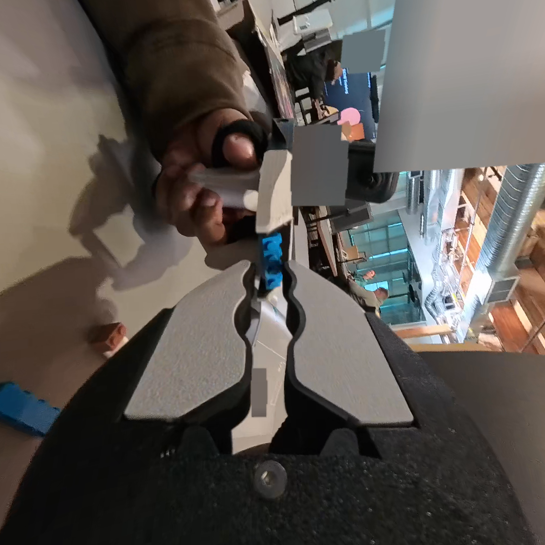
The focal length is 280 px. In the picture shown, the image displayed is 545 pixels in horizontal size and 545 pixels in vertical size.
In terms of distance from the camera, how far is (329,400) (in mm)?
67

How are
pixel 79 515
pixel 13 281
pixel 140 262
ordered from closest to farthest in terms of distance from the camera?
pixel 79 515 → pixel 13 281 → pixel 140 262

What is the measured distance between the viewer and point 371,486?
49 millimetres

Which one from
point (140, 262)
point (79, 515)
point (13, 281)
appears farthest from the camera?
point (140, 262)

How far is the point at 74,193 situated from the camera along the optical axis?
17.5 centimetres

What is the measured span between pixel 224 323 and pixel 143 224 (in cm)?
17.3

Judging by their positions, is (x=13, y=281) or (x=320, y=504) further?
(x=13, y=281)

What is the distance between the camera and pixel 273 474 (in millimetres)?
51

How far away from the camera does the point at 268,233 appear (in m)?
0.133

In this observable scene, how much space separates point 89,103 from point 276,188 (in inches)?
6.54

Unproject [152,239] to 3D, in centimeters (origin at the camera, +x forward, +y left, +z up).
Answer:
(23.3, 10.0, 2.7)

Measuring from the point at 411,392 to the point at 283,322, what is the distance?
1.024 ft

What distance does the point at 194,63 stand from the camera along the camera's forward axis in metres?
0.223

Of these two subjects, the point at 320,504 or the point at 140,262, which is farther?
the point at 140,262

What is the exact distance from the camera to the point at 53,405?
13.8 cm

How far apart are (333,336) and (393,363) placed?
1.8 cm

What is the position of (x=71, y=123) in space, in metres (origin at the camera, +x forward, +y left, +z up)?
(0.185, 0.130, 0.096)

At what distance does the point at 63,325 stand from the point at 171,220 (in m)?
0.101

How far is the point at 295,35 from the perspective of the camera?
74.03 inches

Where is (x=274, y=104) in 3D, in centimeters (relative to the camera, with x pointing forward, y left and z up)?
(56.7, -0.2, 32.9)

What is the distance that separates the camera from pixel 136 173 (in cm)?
23.3

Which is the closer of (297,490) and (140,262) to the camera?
(297,490)

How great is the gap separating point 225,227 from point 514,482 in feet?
1.909
